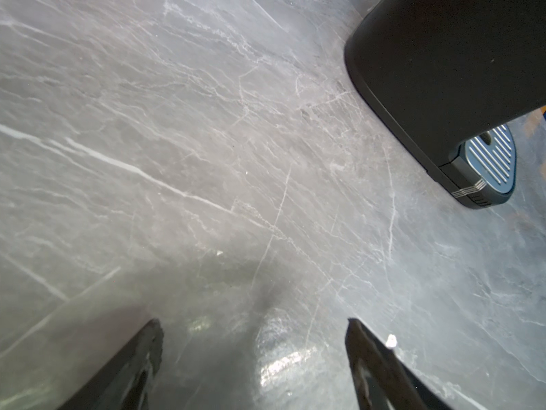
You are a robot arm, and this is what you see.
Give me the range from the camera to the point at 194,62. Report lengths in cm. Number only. 13.8
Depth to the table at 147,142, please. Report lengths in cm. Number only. 11.5
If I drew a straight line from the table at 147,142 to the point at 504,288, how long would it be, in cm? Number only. 32.3
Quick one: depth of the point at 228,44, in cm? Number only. 15.3
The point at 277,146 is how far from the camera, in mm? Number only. 152
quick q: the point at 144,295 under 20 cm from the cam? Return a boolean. True
